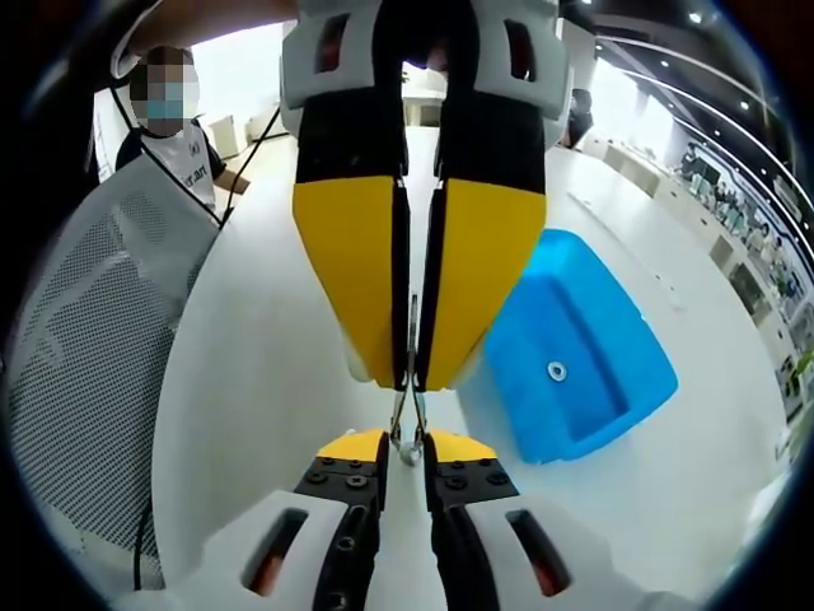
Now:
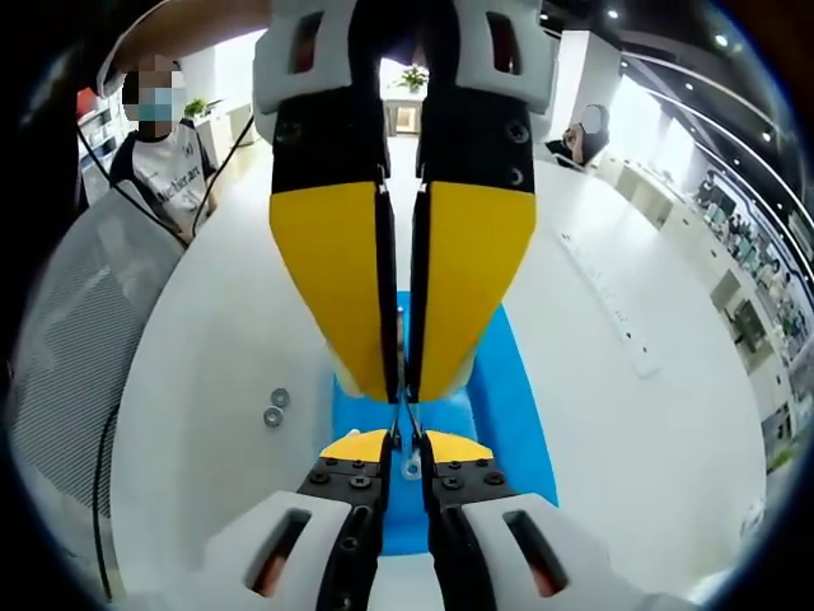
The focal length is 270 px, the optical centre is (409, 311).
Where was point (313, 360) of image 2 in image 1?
hidden
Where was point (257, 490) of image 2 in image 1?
[398, 458]
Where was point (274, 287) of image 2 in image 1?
hidden
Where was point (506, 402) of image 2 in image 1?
[607, 316]
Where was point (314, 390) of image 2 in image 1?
hidden
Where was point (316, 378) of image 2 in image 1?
hidden
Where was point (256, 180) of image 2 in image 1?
[281, 165]
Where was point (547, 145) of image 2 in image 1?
hidden
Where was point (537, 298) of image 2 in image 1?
hidden
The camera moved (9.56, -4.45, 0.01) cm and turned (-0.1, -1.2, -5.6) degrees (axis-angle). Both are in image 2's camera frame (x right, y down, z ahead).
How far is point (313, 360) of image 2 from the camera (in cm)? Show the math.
Match in image 1: hidden, so can't triangulate
Estimated depth ≈ 21.0 cm
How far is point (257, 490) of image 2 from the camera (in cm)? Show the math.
Match in image 1: (398, 458)
Lens distortion: too large to triangulate
Estimated depth ≈ 13.6 cm
